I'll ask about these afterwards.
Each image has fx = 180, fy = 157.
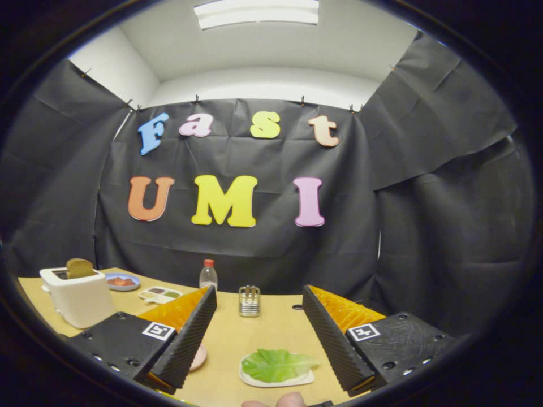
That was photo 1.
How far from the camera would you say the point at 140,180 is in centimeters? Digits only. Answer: 94.3
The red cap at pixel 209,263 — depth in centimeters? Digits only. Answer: 56.0
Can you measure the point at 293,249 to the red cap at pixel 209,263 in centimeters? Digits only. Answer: 51.9
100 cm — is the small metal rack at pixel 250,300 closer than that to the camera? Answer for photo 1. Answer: Yes
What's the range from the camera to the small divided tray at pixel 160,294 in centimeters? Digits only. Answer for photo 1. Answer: 55.8
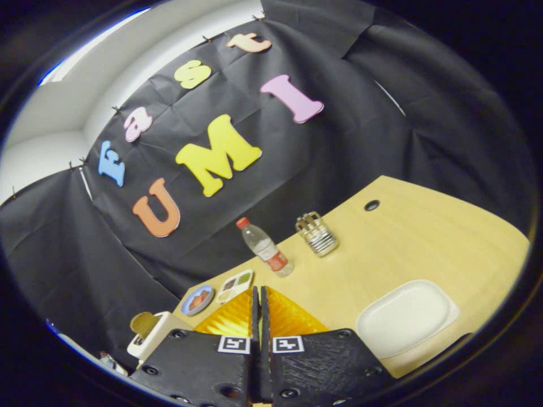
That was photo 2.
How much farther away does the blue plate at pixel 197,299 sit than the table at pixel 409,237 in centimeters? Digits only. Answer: 33.8
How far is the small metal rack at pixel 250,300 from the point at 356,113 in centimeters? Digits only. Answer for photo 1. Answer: 150.5
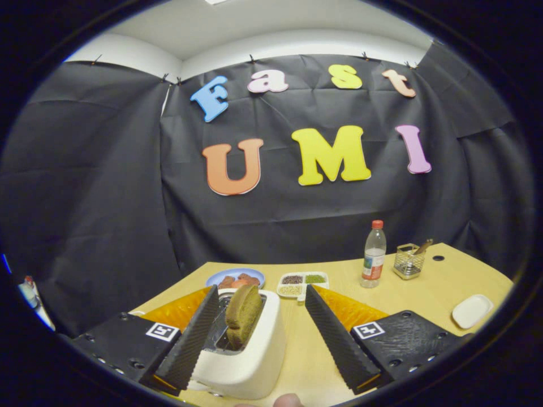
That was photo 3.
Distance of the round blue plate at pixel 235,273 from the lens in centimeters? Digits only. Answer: 63.9
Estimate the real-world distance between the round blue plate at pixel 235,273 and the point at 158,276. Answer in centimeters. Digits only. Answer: 44.2
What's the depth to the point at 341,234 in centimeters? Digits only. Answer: 81.3
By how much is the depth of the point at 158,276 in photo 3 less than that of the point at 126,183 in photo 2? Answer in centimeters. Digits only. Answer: 15.3
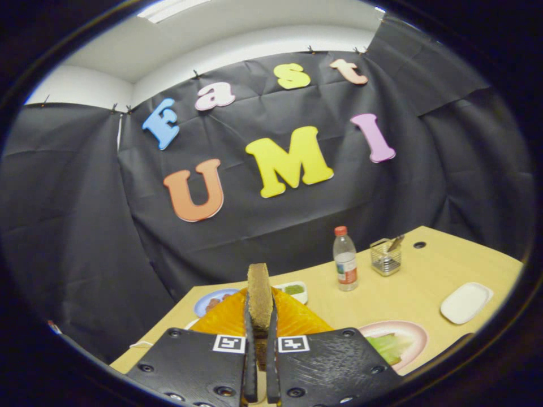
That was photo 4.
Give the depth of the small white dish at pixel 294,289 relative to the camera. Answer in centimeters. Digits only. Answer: 55.3
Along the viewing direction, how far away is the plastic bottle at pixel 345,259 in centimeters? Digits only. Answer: 45.1
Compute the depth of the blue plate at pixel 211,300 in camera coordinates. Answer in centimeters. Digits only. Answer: 57.1
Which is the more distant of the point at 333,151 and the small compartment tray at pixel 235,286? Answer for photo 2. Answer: point at 333,151
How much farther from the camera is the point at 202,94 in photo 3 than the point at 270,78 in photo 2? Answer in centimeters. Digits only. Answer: 20.3
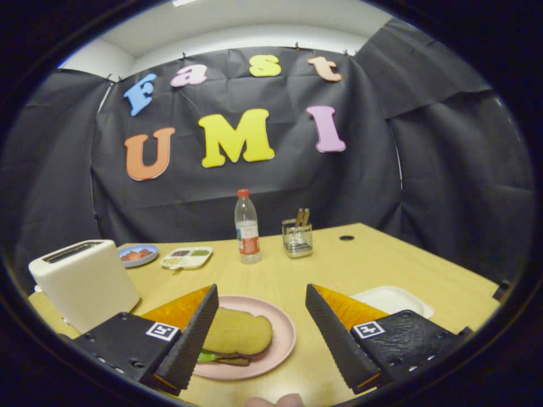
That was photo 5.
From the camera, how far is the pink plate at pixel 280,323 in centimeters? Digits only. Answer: 20.8
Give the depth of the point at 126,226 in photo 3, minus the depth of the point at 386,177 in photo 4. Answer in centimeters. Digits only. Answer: -19.7
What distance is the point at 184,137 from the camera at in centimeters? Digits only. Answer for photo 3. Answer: 87.5
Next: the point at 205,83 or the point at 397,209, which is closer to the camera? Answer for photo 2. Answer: point at 397,209
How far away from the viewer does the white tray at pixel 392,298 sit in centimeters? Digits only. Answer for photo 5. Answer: 21.5
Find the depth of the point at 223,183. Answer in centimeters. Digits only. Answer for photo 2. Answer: 85.0
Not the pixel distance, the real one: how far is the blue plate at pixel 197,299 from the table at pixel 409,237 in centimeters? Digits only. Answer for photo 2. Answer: 81.8
